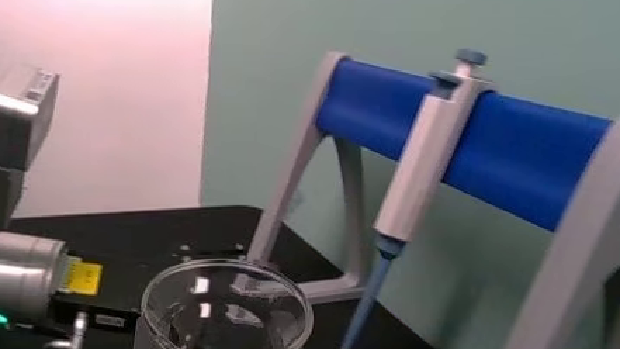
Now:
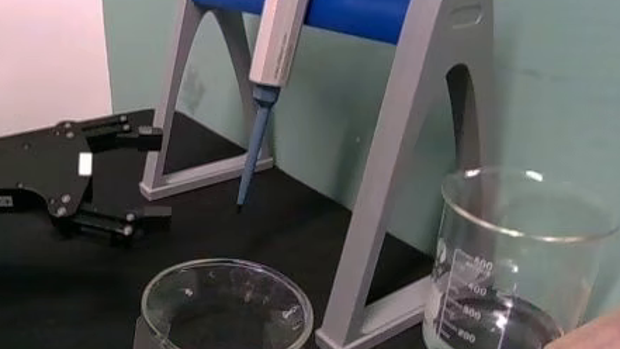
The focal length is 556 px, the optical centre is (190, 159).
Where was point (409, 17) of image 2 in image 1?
[573, 208]
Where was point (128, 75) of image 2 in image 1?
[223, 166]
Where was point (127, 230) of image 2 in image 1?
out of view
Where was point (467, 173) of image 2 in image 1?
out of view
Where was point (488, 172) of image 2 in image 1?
out of view
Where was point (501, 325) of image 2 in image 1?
out of view
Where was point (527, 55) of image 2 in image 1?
out of view
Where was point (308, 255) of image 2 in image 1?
out of view
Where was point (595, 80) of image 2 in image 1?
out of view
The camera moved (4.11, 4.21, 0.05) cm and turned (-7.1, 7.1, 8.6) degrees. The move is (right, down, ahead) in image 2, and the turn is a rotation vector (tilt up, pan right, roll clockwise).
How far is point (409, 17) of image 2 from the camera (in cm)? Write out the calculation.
In image 1: (573, 208)
Lens distortion: small
Without the rotation = (573, 208) rotated by (7.1, -7.1, -8.6) degrees = (478, 89)
Shift in y = 89 − 17 = 72 px
Pixels from centre = 89 − 159 = -70 px
Depth = (focal length × move down − pixels from centre × move ahead) / shift = (556 × 4.21 − (-70) × 0.05) / 72 = (2340.76 − (-3.5)) / 72 = 2344.26 / 72 = 32.6 cm
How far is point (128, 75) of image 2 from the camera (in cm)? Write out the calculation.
In image 1: (223, 166)
Lens distortion: small
Without the rotation = (223, 166) rotated by (7.1, -7.1, -8.6) degrees = (150, 97)
Shift in x = 150 − 128 = 22 px
Pixels from centre = 150 − 190 = -40 px
Depth = (focal length × move right − pixels from centre × move ahead) / shift = (556 × 4.11 − (-40) × 0.05) / 22 = (2285.16 − (-2)) / 22 = 2287.16 / 22 = 104.0 cm
